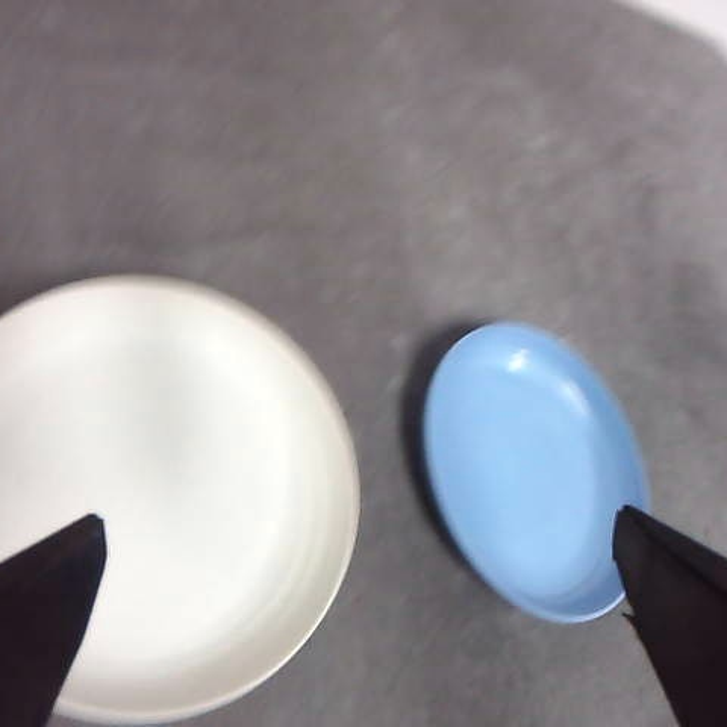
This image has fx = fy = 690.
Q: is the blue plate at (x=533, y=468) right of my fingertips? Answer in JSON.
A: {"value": true}
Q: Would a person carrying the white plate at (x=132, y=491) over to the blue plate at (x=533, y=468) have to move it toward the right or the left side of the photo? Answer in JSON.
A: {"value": "right"}
